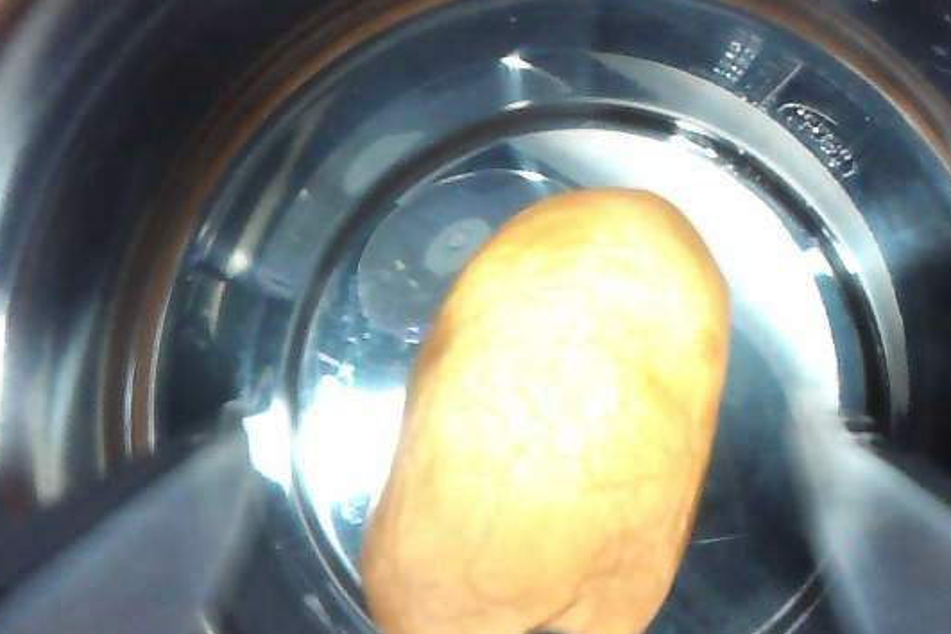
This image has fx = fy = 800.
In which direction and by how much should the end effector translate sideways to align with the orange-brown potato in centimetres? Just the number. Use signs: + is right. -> 0.3
